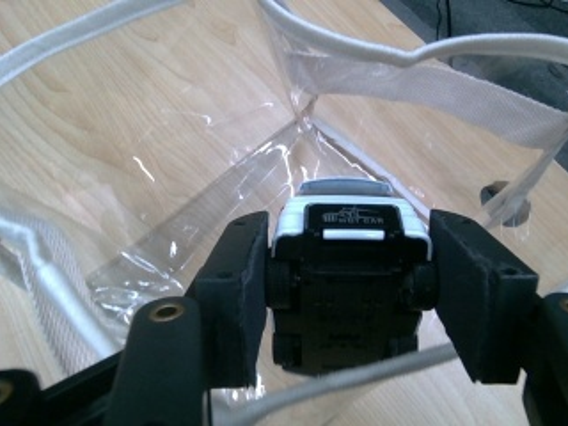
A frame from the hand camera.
distance from camera to the small toy car at (x=345, y=267) (m)? Return JSON.
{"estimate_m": 0.093}

distance from camera to the spot at (x=212, y=78) (m)? Return JSON.
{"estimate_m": 0.377}

distance from camera to the spot at (x=263, y=155) (m)? Return JSON.
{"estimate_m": 0.347}

distance from camera to the spot at (x=387, y=82) (m)? Return JSON.
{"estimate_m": 0.217}

distance from camera to the spot at (x=189, y=309) (m)? Return JSON.
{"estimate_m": 0.067}

distance from camera to the spot at (x=520, y=345) (m)? Return JSON.
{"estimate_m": 0.070}

